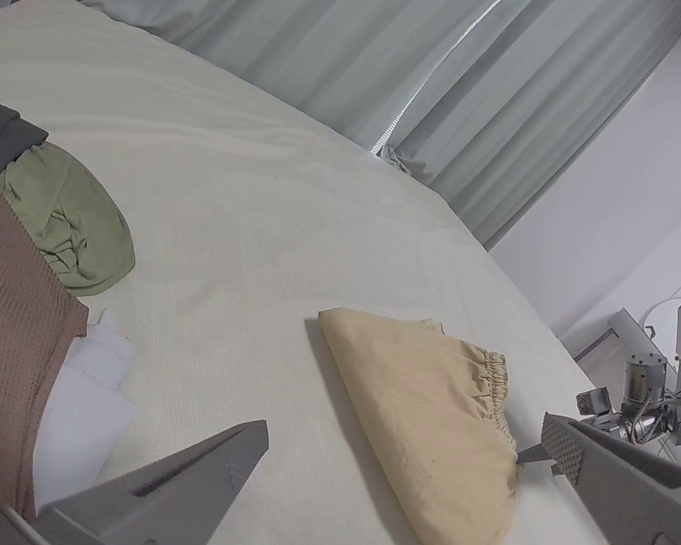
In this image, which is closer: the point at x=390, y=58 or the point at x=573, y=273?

Looking at the point at x=390, y=58 and the point at x=573, y=273, what sits nearer the lens is the point at x=390, y=58.

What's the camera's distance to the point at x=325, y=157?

The camera sees the point at x=325, y=157 at a depth of 0.761 m.

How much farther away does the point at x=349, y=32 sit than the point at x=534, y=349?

The front-to-back separation from the point at x=534, y=349 back to the point at x=349, y=32 is 0.263 m.

